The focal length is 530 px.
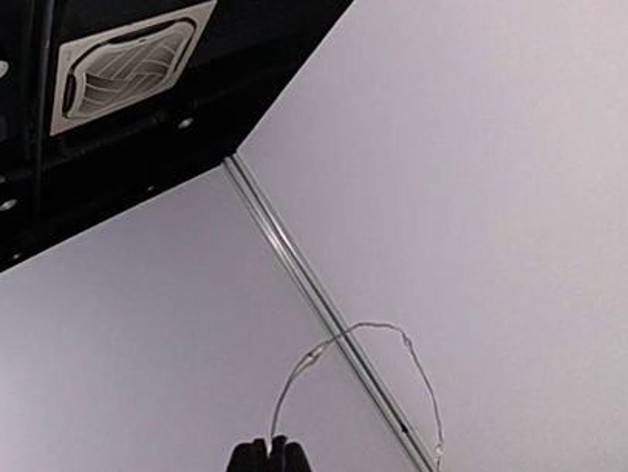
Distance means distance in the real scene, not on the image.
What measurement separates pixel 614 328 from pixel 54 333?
0.837m

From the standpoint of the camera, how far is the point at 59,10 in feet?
7.395

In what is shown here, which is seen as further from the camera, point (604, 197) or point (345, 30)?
point (345, 30)

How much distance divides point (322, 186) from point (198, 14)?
2.197 meters

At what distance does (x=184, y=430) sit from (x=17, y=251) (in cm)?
359.2

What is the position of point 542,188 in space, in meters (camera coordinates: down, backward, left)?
(-0.053, -0.595, -0.275)

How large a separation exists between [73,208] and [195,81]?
4.702 ft

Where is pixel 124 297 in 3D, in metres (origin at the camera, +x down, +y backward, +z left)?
(0.111, -0.871, 0.326)

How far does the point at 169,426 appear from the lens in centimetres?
84.1

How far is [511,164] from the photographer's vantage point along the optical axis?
0.611 m

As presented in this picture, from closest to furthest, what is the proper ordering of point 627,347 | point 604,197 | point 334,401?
point 604,197 < point 627,347 < point 334,401

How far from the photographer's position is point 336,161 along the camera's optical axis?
0.838 metres

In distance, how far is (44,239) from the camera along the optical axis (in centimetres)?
386.2

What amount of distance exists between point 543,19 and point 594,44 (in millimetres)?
62

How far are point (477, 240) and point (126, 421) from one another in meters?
0.623

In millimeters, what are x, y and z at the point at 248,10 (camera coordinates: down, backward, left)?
(-1669, -3636, 469)

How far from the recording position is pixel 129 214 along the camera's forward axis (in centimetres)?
92.0

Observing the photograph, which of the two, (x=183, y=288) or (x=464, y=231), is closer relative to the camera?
(x=464, y=231)

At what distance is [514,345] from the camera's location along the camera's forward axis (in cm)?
73.7

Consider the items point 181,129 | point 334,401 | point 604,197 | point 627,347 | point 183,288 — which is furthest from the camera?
point 181,129

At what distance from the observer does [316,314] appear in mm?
1042

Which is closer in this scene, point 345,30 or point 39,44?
point 345,30

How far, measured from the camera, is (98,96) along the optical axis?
2822mm
